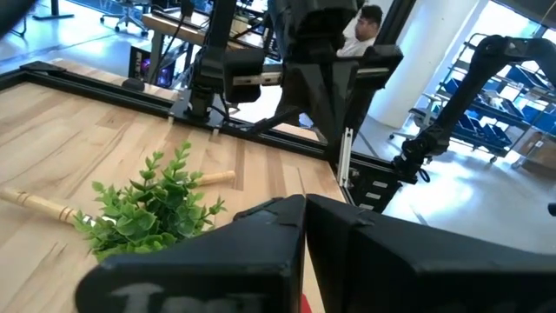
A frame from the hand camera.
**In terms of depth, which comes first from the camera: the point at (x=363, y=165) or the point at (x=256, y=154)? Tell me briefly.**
The point at (x=256, y=154) is the nearer one.

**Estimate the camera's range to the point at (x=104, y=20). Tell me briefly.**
I'd say 448.5 cm.

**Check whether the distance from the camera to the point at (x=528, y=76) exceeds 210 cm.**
Yes.

